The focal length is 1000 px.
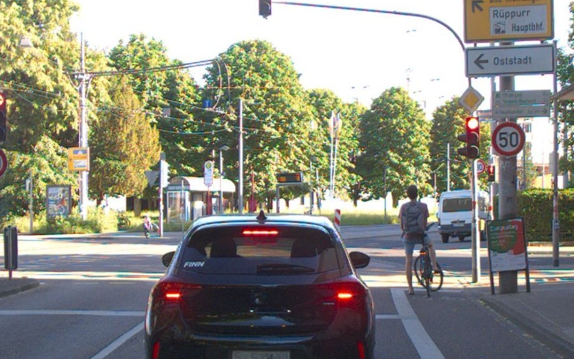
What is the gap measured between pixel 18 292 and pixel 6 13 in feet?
140

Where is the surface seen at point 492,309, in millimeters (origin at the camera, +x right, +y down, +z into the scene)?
(3131, 1887, 15232)

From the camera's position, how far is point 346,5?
68.6 feet

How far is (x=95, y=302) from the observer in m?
15.6

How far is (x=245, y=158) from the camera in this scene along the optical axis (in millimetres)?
75853

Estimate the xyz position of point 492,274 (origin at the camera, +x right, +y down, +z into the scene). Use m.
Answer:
(4.66, 2.05, 22.63)

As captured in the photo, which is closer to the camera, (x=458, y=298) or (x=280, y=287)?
(x=280, y=287)

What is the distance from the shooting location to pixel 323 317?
696 cm

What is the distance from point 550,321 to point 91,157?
44711mm

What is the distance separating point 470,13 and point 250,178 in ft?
194

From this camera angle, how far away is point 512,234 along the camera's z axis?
37865 mm

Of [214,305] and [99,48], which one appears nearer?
[214,305]

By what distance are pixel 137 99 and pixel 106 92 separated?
4835mm

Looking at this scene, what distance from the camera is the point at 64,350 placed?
1055 cm

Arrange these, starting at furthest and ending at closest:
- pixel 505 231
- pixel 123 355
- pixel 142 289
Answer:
pixel 505 231 > pixel 142 289 > pixel 123 355

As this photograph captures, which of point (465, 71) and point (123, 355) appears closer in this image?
point (123, 355)

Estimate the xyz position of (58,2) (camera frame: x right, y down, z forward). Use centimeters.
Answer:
(-1348, -992, 5959)

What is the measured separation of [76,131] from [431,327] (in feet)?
173

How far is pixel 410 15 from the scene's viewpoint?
2079cm

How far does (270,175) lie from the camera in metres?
76.2

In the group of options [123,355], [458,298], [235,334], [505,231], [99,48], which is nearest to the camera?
[235,334]

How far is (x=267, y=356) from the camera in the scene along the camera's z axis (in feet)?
22.4

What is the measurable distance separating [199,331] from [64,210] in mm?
50490
